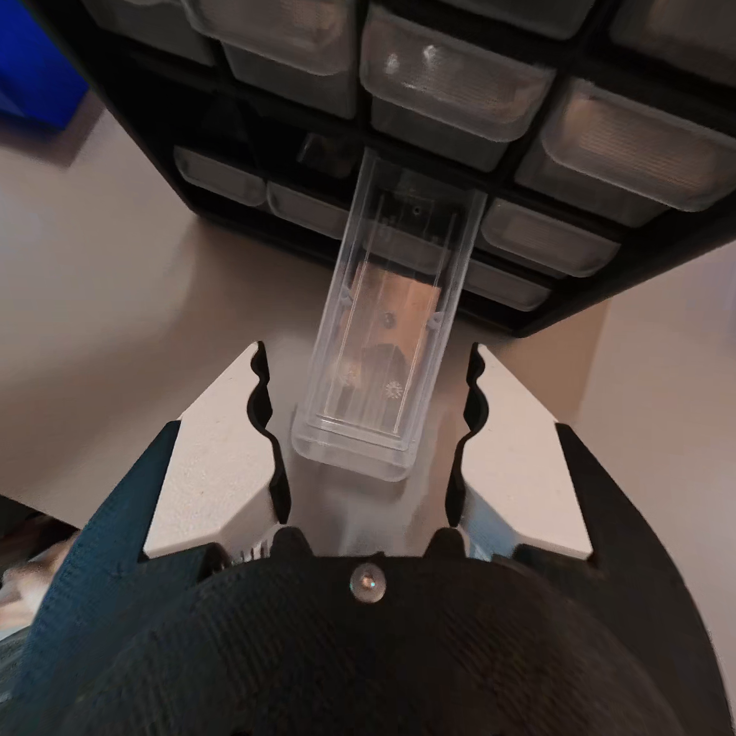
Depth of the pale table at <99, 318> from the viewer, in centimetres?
That's 22.4 centimetres.

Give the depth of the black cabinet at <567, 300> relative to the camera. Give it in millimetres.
Its depth is about 159 millimetres.

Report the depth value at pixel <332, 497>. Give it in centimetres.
Somewhere near 21.1 centimetres.

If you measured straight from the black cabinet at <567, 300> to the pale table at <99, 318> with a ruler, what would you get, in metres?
I'd say 0.305 metres.

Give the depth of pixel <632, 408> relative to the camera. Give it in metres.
Maybe 0.226 metres.

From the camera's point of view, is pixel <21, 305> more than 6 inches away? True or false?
true

